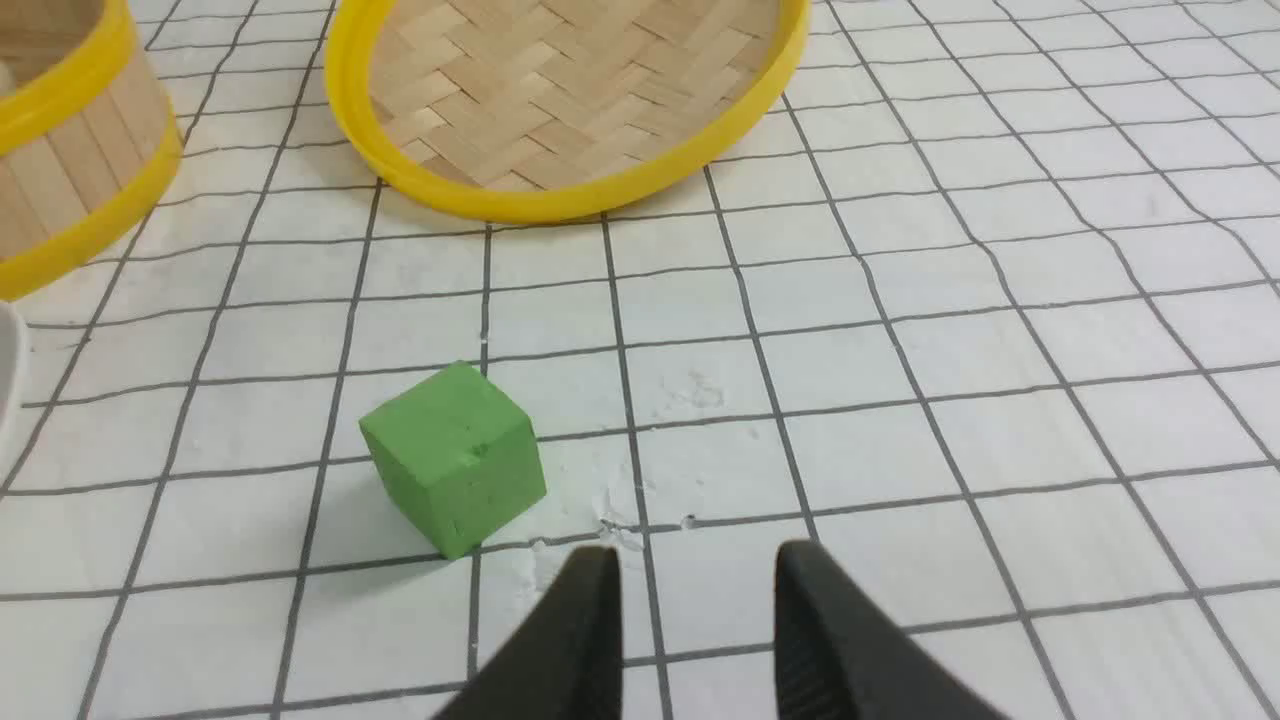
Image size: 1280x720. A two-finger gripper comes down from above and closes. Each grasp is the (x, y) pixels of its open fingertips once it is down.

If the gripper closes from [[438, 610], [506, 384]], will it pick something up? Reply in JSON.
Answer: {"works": true}

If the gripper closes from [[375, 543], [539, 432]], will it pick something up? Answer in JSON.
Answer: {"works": true}

